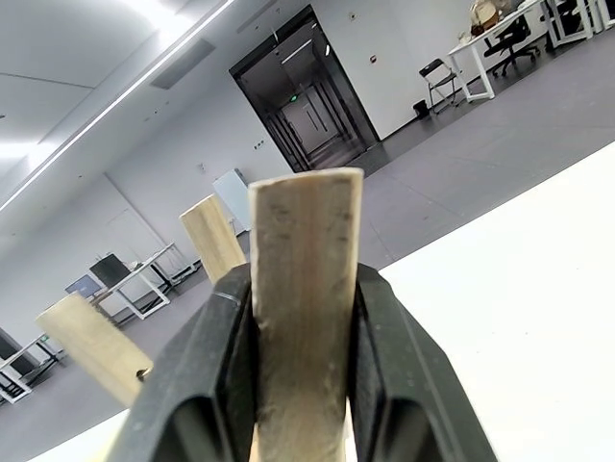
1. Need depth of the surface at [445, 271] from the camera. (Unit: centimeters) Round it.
It's 36 centimeters away.
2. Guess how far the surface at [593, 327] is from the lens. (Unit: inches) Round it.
That's 8 inches.
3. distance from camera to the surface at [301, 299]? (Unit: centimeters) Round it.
Looks like 7 centimeters.
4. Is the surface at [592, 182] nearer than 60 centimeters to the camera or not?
yes
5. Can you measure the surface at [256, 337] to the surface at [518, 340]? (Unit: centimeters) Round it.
25 centimeters or so.
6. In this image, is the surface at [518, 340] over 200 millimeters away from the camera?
yes
